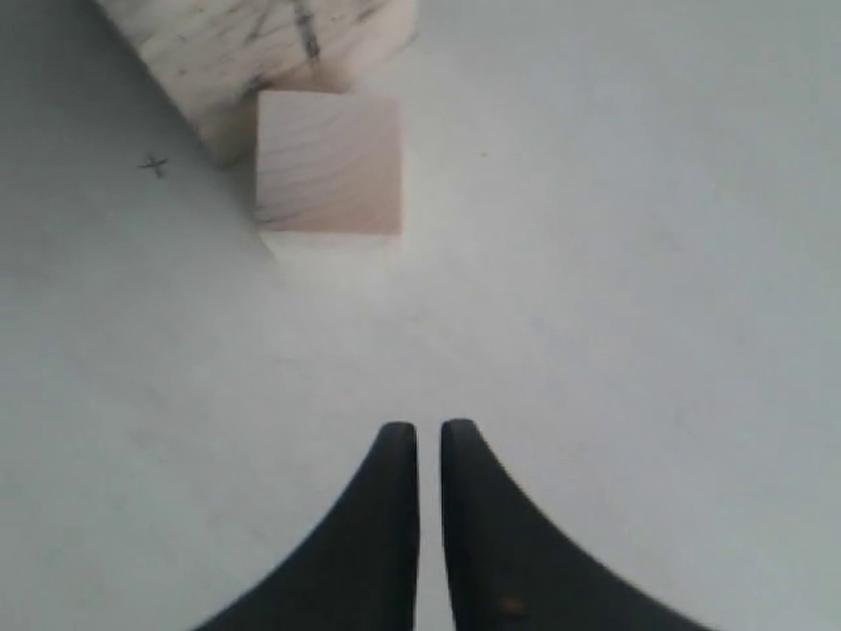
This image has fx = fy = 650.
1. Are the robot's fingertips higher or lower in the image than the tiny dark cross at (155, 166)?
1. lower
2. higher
1
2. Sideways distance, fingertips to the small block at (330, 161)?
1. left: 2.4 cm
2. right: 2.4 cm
1
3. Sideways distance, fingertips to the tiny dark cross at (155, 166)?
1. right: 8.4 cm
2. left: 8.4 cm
2
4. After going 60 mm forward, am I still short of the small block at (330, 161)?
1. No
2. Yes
2
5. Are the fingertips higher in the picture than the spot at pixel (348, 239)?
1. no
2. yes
1
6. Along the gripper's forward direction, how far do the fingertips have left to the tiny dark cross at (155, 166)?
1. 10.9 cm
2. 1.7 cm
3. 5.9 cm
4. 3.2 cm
1
